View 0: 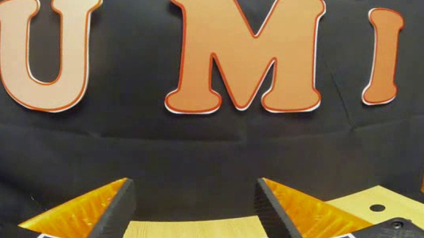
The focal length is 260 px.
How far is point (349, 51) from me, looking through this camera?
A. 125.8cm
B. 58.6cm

B

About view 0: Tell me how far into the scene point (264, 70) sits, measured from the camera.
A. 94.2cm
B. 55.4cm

B

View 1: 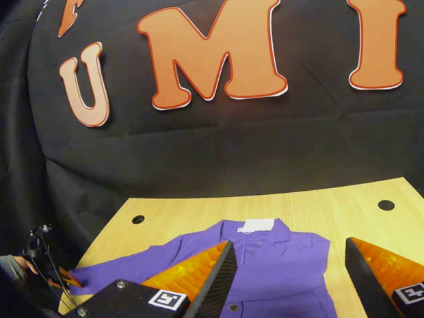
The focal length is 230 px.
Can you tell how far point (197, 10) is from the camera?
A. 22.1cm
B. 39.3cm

B

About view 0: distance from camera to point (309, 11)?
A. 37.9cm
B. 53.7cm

B

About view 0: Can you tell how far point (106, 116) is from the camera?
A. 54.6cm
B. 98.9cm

A

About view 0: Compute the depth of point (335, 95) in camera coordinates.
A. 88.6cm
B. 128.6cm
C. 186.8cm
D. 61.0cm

D

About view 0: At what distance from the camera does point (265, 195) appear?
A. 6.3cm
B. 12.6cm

B

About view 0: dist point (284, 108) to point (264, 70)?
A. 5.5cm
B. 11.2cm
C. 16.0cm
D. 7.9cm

B

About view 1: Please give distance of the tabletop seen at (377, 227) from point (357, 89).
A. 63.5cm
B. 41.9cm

B

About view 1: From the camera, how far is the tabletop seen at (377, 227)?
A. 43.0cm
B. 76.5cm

A

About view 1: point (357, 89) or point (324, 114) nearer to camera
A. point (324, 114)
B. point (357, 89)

B

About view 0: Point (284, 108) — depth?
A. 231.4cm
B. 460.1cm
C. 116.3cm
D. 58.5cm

D

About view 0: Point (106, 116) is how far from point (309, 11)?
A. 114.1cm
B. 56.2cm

B

